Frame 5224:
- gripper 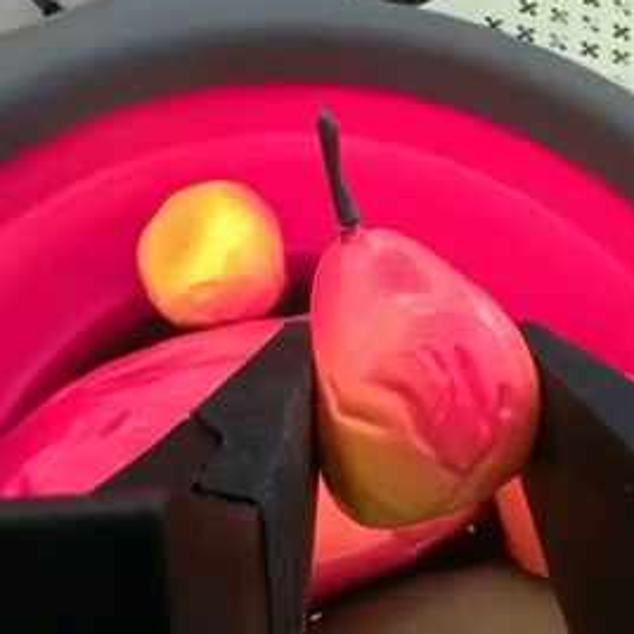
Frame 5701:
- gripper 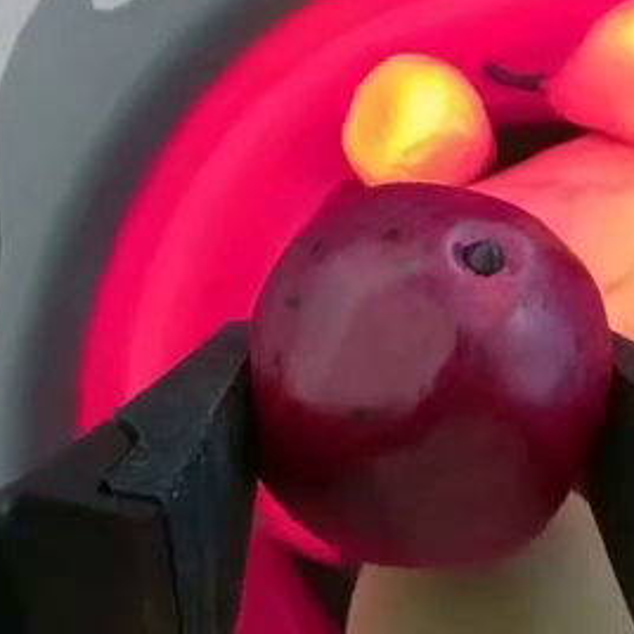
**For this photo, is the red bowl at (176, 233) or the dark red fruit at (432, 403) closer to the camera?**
The dark red fruit

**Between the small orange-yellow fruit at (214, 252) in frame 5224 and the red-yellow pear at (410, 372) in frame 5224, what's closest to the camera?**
The red-yellow pear

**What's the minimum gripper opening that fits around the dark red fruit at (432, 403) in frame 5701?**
41 millimeters

